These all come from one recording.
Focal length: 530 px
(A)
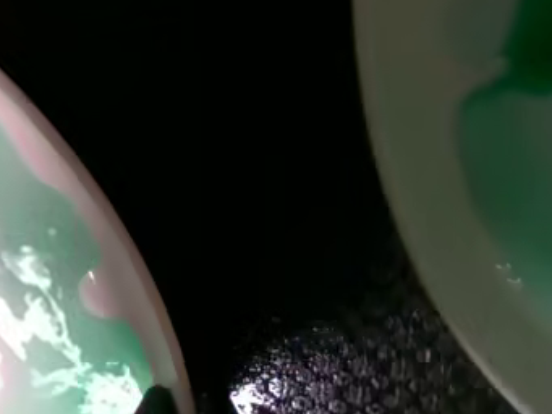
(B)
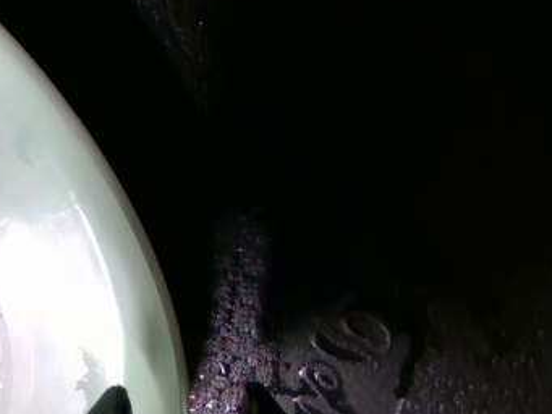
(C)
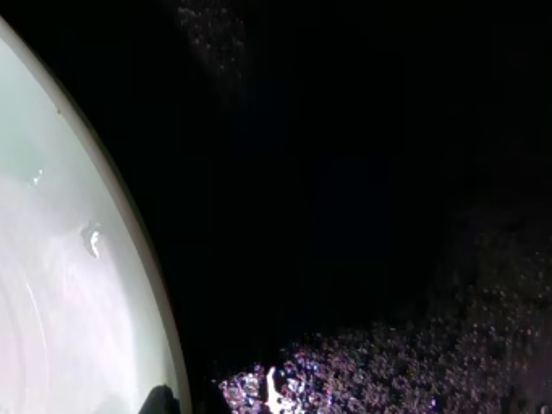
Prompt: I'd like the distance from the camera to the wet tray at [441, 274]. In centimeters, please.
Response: Approximately 8.8 centimeters.

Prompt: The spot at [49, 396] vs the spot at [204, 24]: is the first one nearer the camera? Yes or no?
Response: no

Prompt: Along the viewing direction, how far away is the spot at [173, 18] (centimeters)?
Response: About 7.9 centimeters from the camera.

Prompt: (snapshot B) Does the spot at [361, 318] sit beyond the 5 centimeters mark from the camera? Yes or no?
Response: yes

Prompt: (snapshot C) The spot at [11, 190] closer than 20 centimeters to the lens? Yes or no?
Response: yes

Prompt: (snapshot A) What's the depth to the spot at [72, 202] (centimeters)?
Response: About 8.4 centimeters from the camera.

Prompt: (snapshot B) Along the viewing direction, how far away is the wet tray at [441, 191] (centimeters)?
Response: 9.5 centimeters.

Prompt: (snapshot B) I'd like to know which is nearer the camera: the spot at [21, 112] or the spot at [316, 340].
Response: Looks like the spot at [21, 112].

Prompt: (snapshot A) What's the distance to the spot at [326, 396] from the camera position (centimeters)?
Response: Somewhere near 10.1 centimeters.

